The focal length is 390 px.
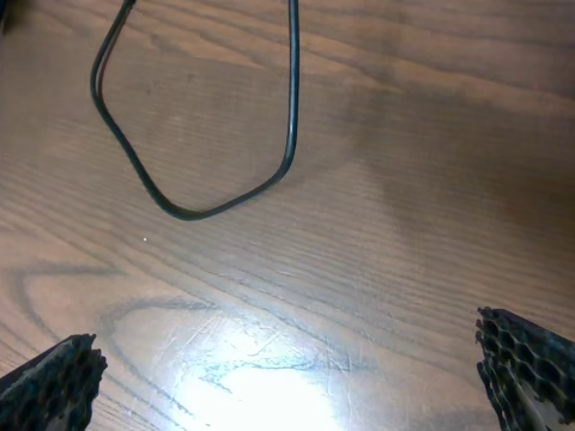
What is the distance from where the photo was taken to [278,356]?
261 mm

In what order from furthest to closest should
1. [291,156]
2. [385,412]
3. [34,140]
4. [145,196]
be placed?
[34,140]
[145,196]
[291,156]
[385,412]

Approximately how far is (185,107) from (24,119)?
6.24 inches

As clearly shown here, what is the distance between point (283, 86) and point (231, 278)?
0.473 feet

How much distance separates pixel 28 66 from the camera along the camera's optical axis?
1.124ft

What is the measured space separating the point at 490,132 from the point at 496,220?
0.057 m

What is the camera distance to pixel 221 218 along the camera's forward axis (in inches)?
11.14

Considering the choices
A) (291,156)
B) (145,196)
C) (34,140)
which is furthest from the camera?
(34,140)

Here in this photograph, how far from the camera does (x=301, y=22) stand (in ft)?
0.948

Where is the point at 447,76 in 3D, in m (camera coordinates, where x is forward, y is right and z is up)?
(0.261, 0.106, 0.093)

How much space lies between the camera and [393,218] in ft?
0.842

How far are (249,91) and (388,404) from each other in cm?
23.4

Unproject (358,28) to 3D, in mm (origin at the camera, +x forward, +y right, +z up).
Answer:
(279, 51, 134)

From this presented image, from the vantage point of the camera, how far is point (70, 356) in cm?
8.1

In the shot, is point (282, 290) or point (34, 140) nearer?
point (282, 290)

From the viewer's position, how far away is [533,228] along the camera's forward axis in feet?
0.781

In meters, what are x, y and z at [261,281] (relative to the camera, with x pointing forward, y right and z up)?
(0.270, -0.018, -0.046)

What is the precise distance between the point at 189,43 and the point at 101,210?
152 mm

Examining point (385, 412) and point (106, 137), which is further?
point (106, 137)

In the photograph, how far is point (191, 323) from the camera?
27.8 cm

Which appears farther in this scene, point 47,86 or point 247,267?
point 47,86

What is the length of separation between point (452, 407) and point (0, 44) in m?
0.477

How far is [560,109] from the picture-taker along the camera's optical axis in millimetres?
243
